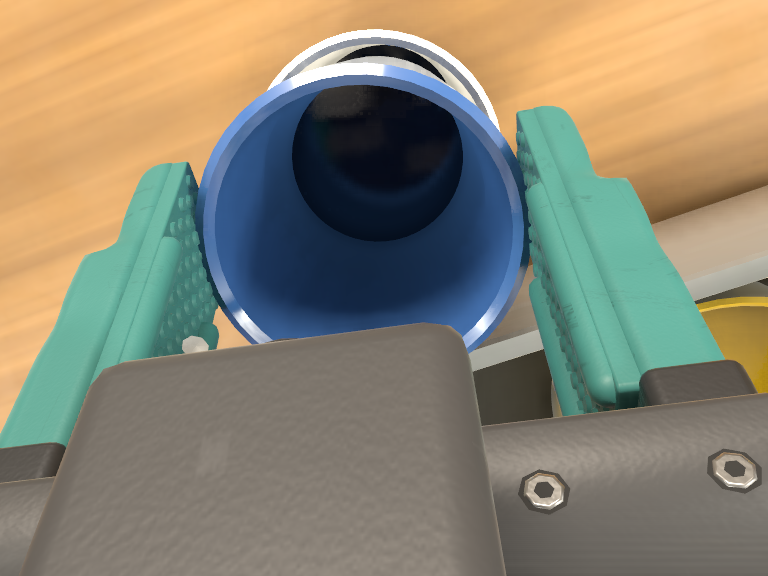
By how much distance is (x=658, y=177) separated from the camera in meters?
0.32

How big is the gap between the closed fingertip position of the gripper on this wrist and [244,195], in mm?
31

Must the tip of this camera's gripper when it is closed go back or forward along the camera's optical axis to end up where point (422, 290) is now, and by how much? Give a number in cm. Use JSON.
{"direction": "forward", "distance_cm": 3.5}

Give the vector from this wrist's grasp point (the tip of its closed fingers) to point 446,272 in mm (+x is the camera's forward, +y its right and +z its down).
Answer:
(34, 22, 17)

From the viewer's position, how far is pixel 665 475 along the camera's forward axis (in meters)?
0.07

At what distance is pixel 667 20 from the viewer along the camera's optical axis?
0.30 metres

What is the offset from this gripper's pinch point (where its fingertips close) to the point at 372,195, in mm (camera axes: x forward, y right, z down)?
(75, 1, -9)

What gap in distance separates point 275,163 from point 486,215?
0.06 meters

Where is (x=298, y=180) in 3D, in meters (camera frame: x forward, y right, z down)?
(0.231, -0.028, -0.035)

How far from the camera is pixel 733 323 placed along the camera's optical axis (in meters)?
0.34

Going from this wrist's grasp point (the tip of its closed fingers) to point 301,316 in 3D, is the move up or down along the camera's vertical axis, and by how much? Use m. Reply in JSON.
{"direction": "down", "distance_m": 0.029}

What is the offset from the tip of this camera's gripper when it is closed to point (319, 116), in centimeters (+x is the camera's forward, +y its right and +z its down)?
(6.7, -1.5, -3.2)

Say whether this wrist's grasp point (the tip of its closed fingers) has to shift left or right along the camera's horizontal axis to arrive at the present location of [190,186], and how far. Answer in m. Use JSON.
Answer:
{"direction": "left", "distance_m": 0.035}

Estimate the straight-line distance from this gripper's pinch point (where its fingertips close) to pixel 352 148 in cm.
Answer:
7.4

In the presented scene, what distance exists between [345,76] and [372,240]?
106mm

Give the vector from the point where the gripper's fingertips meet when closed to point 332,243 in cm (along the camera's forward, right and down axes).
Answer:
(6.8, -1.1, 0.7)

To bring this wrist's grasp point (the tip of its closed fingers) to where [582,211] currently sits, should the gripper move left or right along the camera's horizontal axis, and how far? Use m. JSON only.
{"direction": "right", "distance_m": 0.037}

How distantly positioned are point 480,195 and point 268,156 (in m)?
0.06

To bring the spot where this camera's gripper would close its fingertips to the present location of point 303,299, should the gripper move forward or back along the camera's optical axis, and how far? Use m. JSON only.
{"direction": "forward", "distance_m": 0.025}

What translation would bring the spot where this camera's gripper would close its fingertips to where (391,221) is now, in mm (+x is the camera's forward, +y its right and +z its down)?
(78, 8, 0)
